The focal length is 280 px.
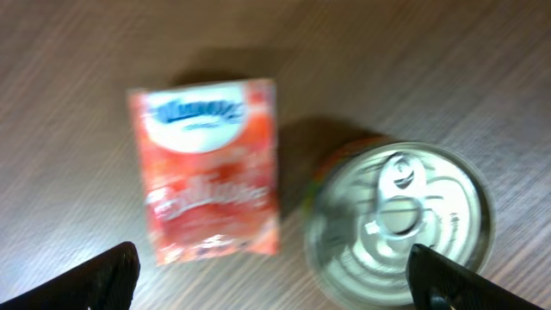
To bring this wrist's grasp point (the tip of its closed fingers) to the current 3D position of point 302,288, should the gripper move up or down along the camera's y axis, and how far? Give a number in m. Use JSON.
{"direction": "down", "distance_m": 0.038}

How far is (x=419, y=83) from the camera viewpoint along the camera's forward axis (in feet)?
0.450

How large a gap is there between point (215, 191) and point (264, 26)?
81 mm

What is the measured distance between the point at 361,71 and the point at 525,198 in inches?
4.42

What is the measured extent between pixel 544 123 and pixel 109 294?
204 mm

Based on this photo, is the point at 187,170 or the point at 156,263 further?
the point at 156,263

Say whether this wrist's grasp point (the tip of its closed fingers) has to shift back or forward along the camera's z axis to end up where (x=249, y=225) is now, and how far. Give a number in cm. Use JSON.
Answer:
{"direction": "forward", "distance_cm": 2.0}

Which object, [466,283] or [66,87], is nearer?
[466,283]

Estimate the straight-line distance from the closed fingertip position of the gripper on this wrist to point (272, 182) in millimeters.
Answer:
30

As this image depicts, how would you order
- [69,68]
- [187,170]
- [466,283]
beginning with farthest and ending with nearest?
[69,68] → [187,170] → [466,283]

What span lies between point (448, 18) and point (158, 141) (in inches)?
5.65

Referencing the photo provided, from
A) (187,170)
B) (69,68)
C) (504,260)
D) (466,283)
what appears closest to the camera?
(466,283)

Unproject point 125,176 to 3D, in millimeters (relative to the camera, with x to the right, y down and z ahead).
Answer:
(-75, 12, 141)

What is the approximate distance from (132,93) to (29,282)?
0.381 ft

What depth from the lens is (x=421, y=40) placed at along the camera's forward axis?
134 mm

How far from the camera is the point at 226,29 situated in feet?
0.431

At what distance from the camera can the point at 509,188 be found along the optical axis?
147mm

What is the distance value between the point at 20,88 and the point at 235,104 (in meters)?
0.113

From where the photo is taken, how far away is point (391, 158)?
0.110m

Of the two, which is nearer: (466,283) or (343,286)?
(466,283)

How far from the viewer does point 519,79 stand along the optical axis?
0.138 m

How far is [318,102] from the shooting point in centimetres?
13.7

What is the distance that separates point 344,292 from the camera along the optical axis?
4.55 inches

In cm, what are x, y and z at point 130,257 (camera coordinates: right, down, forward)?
(-4.7, 3.4, 9.1)

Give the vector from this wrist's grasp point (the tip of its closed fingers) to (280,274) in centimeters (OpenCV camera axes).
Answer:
(0.4, 3.0, 5.5)

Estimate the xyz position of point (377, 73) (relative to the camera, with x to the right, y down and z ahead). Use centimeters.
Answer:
(5.1, -3.9, 13.6)

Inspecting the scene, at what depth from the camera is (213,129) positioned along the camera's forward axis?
0.103 meters
